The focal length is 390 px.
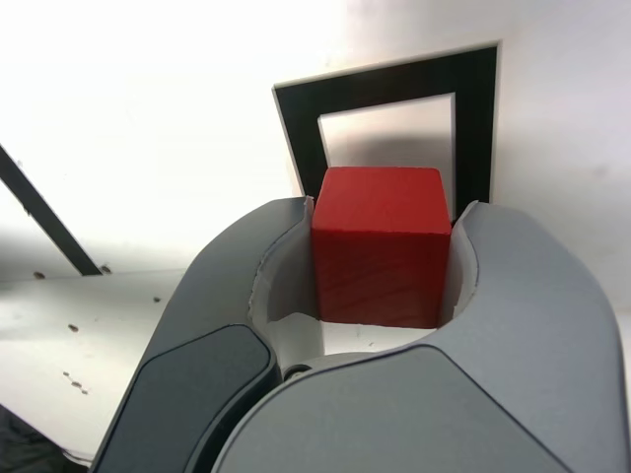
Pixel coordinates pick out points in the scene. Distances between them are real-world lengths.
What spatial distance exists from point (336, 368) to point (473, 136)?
6.02 inches

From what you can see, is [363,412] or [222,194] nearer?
[363,412]

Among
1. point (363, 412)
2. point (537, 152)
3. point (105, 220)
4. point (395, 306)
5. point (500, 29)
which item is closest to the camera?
point (363, 412)

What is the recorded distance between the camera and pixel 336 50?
163mm

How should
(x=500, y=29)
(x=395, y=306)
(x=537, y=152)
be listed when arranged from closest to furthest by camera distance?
1. (x=395, y=306)
2. (x=500, y=29)
3. (x=537, y=152)

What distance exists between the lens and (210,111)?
190 mm

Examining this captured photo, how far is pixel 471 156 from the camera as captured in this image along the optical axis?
0.185m

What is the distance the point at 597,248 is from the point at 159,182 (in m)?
0.248

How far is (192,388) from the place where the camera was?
65mm

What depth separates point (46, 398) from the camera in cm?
46.0

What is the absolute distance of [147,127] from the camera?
201mm

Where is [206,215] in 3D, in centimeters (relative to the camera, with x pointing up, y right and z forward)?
(1.3, -6.4, 23.4)

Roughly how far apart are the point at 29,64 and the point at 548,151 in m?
0.254

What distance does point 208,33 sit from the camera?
0.167 metres

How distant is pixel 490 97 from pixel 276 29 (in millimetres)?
97

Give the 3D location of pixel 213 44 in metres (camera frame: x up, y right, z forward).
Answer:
(0.085, -0.044, 0.170)

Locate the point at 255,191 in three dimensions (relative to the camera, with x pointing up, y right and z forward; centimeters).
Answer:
(2.6, -3.2, 21.7)

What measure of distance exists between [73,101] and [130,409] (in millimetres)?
192

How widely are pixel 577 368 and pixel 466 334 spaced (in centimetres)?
1.6

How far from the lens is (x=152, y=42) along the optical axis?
6.80 inches

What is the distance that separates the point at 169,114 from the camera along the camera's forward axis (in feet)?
0.638

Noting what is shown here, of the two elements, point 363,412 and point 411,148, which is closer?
point 363,412

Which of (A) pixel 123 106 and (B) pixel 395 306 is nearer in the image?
(B) pixel 395 306
